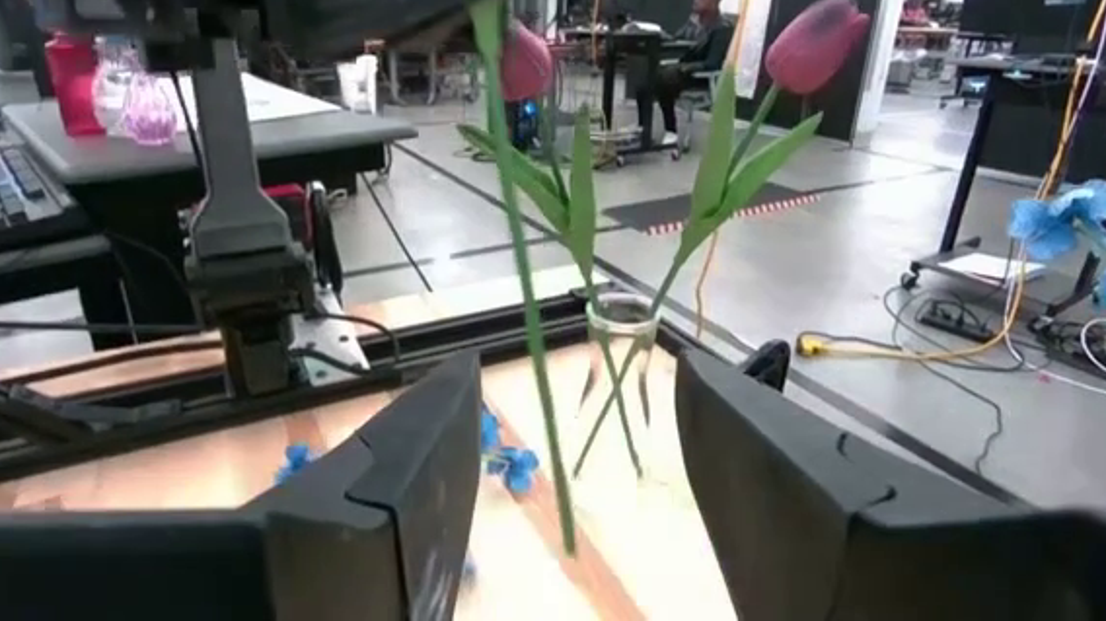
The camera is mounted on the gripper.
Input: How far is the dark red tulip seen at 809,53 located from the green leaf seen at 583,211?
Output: 0.132 m
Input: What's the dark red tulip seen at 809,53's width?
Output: 0.031 m
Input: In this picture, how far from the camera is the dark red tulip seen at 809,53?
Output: 0.291 m
